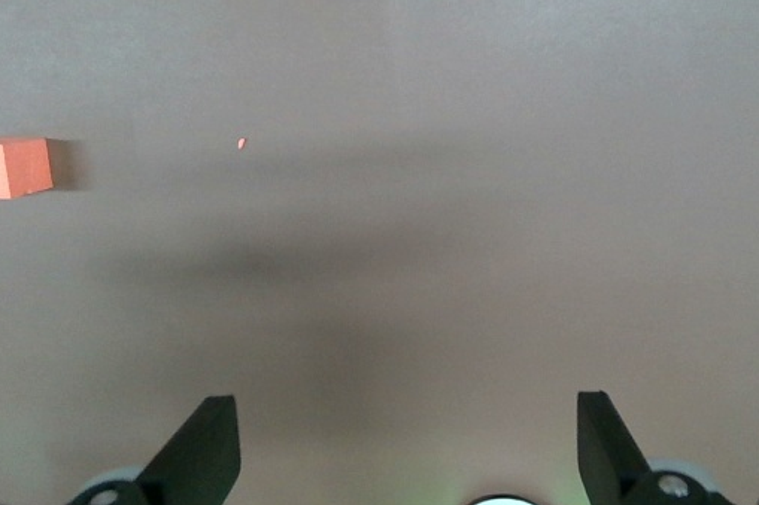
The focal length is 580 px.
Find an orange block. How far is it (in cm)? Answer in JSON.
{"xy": [6, 167], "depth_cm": 61.0}
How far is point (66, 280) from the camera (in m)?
0.710
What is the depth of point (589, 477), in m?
0.135
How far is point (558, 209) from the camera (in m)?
0.640
